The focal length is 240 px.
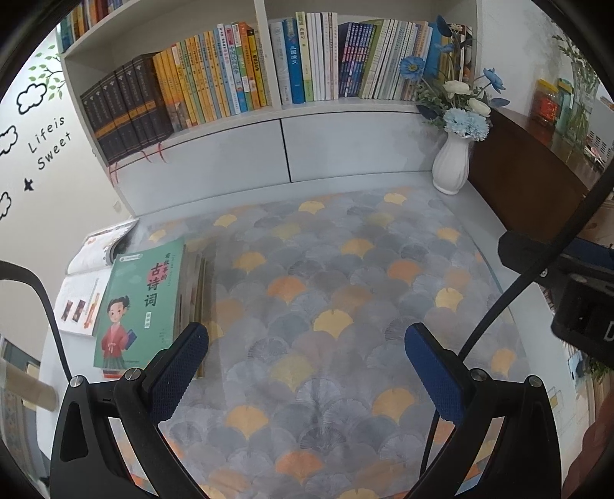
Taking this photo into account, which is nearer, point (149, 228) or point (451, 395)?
point (451, 395)

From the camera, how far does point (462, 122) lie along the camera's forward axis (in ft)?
1.10

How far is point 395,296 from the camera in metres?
0.34

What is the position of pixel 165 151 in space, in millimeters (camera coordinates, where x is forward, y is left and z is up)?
(445, 326, 246)

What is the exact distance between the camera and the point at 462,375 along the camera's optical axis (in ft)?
0.20

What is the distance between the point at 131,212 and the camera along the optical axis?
55.2 cm

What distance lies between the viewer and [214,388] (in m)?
0.28

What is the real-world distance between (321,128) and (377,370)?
47.4 cm

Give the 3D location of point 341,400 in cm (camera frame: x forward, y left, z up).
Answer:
(25.5, -4.7, -18.1)

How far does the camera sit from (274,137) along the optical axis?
47.3 centimetres

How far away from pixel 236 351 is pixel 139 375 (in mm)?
266

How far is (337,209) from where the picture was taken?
0.48m

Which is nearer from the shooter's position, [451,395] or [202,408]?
[451,395]

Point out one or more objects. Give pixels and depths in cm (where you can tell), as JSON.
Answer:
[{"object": "green-covered book", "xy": [136, 303], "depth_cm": 29.2}, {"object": "white bookshelf", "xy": [276, 111], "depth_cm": 42.6}, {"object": "open magazine", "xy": [92, 261]}, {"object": "patterned desk mat", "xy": [326, 307], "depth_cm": 34.0}]

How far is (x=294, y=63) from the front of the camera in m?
0.38

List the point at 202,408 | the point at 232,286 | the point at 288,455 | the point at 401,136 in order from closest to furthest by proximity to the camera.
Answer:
the point at 288,455 < the point at 202,408 < the point at 232,286 < the point at 401,136

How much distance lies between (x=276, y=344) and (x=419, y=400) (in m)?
0.21

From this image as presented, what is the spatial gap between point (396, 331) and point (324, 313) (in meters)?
0.11
